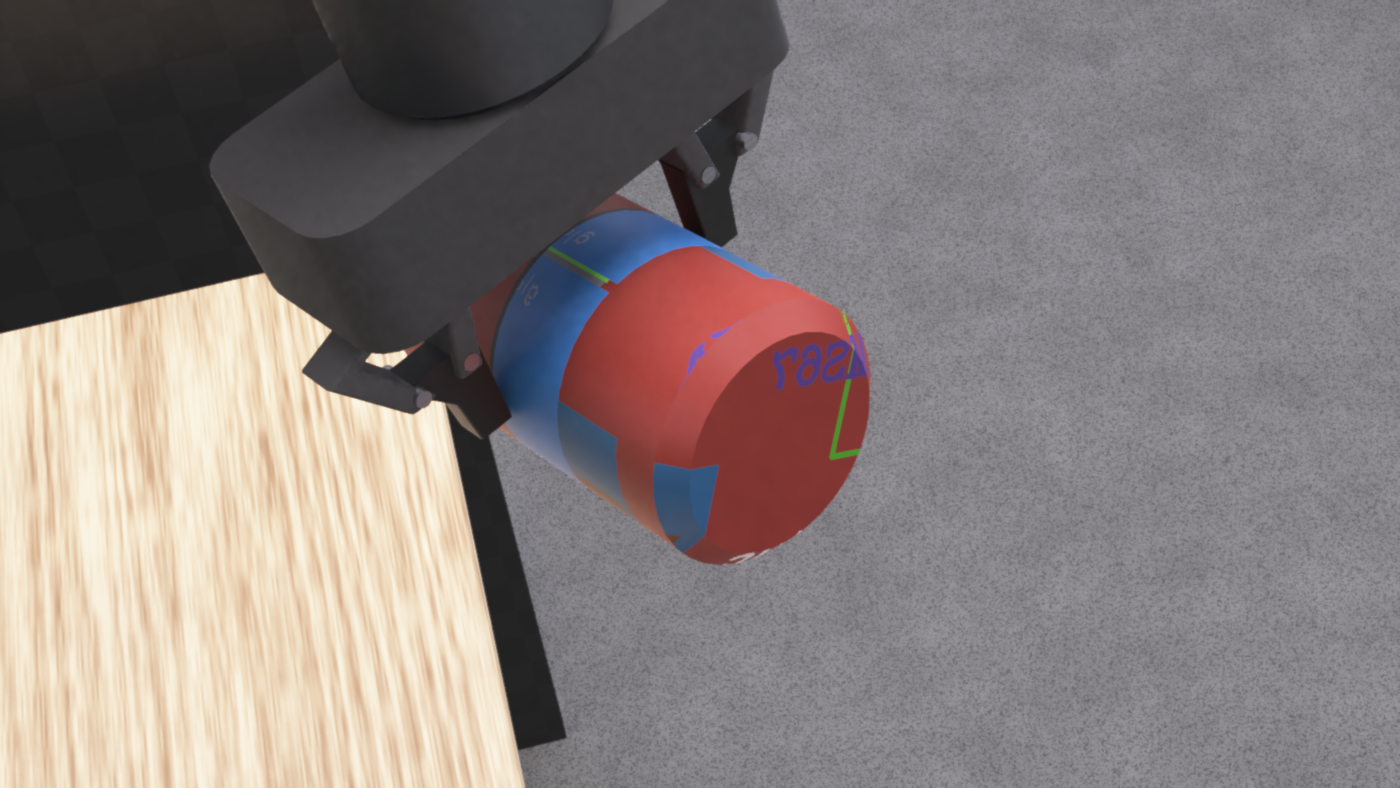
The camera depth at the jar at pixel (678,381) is 47.4 cm.
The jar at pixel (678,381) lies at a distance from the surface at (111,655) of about 45.3 cm.
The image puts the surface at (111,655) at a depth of 84.6 cm.
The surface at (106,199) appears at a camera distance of 109.0 cm.
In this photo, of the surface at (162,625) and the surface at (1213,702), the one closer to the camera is the surface at (162,625).
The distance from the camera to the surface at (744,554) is 50.3 cm.
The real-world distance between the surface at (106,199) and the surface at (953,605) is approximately 78.2 cm.
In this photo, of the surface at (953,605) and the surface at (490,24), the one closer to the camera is the surface at (490,24).
